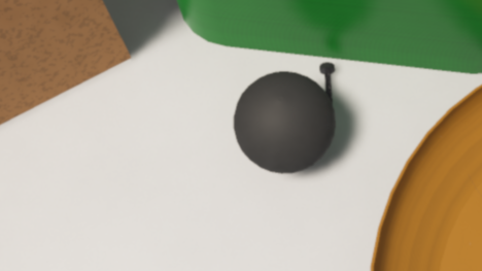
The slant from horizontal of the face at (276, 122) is 24°.
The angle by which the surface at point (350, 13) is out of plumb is 0°.
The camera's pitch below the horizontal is 65°.
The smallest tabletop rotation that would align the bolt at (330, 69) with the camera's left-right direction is 90°.
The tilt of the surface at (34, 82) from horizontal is 90°.
